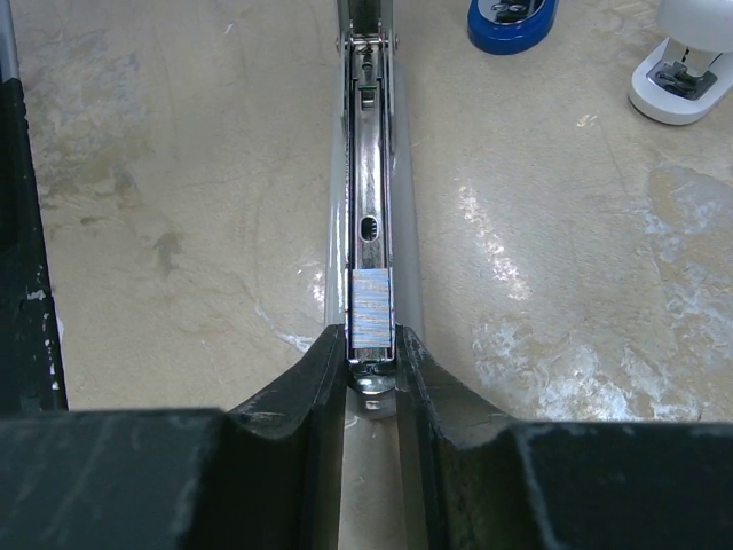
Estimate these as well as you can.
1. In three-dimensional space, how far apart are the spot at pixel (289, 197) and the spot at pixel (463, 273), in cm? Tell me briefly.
It's about 8.8 cm.
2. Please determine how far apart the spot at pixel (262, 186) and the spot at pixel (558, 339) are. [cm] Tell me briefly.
14.5 cm
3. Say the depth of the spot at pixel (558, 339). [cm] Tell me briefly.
15.5 cm or so.
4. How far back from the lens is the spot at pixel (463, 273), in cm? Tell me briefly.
That's 17.2 cm.
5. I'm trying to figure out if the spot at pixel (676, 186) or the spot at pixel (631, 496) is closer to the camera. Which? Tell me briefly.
The spot at pixel (631, 496), it seems.
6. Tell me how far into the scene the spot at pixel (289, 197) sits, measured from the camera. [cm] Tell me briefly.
I'd say 20.6 cm.
